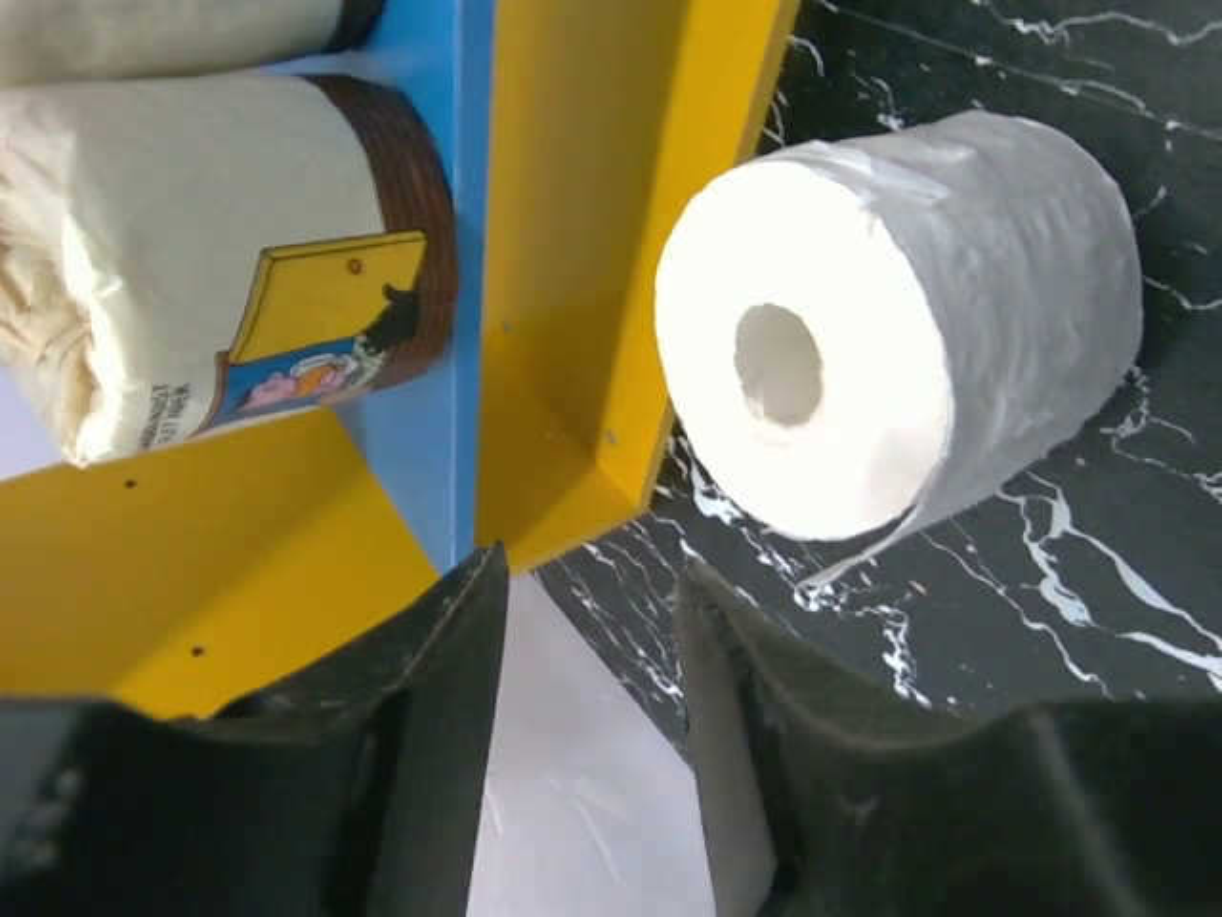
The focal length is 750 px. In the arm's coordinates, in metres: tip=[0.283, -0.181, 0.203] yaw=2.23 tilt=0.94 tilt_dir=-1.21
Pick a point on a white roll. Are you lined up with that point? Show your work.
White roll: pixel (898, 323)
Spot straight below the gripper: (868, 414)
Gap right in the image: about 0.002 m
Gap up in the image: about 0.027 m
Image right, in the arm's axes = (cos(yaw), sin(yaw)) = (cos(2.23), sin(2.23)) = (-0.612, 0.790)
Image up, in the arm's axes = (-sin(yaw), cos(yaw)) = (-0.790, -0.612)
Move = gap right * image right + gap up * image up = 0.002 * (-0.612, 0.790) + 0.027 * (-0.790, -0.612) = (-0.023, -0.015) m
New position = tip + move = (0.283, -0.181) + (-0.023, -0.015) = (0.260, -0.196) m
Distance to move = sqrt((-0.023)^2 + (-0.015)^2) = 0.027 m
Lined up (within 0.02 m)? 0.027 >= 0.02, so no
